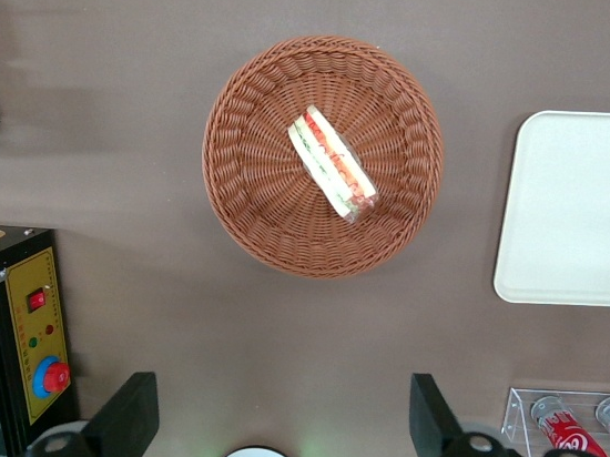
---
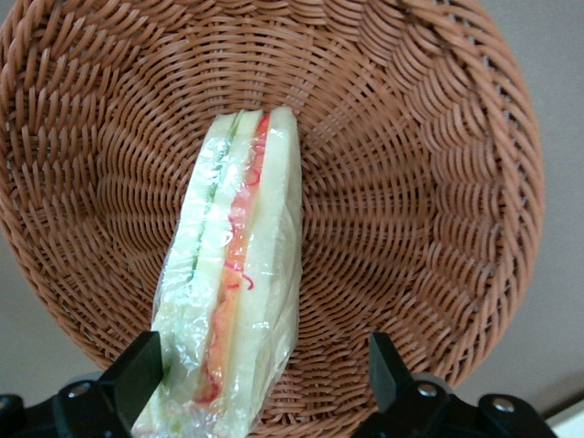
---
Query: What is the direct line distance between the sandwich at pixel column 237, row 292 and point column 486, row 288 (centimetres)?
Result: The distance is about 12.0 cm.
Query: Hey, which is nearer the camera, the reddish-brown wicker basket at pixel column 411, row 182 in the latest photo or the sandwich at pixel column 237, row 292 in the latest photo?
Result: It looks like the sandwich is nearer.
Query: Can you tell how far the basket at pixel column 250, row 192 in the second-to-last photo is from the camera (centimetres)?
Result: Around 58.4 cm.
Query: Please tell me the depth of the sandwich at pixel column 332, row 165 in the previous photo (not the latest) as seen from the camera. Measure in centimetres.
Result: About 47.9 cm.
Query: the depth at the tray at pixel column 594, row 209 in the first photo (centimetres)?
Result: Somewhere near 56.9 cm.
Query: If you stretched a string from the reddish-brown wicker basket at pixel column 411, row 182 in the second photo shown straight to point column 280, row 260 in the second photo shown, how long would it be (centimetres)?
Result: Estimated: 9.5 cm.
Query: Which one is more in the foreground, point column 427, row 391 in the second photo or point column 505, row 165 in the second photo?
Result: Point column 427, row 391 in the second photo sits closer.
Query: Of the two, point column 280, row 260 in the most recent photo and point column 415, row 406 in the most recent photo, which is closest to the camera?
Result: Going with point column 415, row 406 in the most recent photo.
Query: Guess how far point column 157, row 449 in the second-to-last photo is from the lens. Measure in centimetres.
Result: Roughly 72.5 cm from the viewpoint.
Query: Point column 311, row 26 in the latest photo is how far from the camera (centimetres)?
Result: 18.1 cm from the camera.
